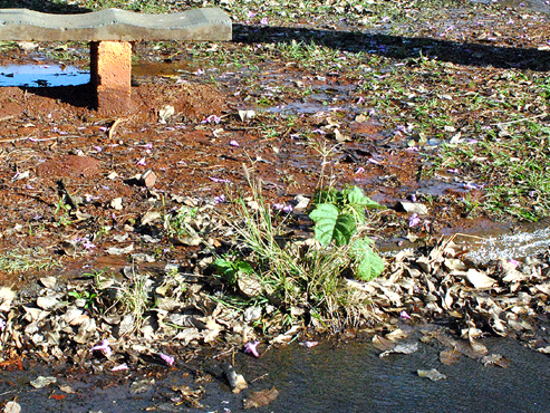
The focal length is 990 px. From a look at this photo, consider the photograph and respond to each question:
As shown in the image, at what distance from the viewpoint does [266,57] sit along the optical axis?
7217 mm

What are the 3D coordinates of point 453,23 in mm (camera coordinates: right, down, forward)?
(1500, -1543, 8504)

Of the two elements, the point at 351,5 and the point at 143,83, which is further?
the point at 351,5

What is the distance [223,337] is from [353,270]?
0.64 m

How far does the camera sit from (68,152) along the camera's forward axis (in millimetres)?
5108

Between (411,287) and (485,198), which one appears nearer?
(411,287)

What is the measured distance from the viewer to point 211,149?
531 cm

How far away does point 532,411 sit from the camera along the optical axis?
343 centimetres

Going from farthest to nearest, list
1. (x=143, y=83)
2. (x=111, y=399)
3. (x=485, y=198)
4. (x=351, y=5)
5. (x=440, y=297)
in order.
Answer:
(x=351, y=5) > (x=143, y=83) > (x=485, y=198) > (x=440, y=297) > (x=111, y=399)

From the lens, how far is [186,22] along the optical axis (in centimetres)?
554

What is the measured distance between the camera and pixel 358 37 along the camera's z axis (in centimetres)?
785

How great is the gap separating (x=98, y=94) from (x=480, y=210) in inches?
88.2

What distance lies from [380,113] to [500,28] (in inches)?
111

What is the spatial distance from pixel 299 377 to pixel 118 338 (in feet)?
2.20

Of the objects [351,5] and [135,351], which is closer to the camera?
[135,351]

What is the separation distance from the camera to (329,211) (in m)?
4.03

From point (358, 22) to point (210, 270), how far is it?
4.79 m

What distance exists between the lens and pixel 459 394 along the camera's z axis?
138 inches

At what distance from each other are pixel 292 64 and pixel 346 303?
3455 millimetres

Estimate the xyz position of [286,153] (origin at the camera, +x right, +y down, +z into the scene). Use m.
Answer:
(0.06, -0.28, 5.32)

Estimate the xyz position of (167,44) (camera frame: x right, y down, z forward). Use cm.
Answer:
(-81, -123, 742)

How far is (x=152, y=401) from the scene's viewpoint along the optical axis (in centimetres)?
331

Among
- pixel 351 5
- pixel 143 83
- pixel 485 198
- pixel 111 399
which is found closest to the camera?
pixel 111 399
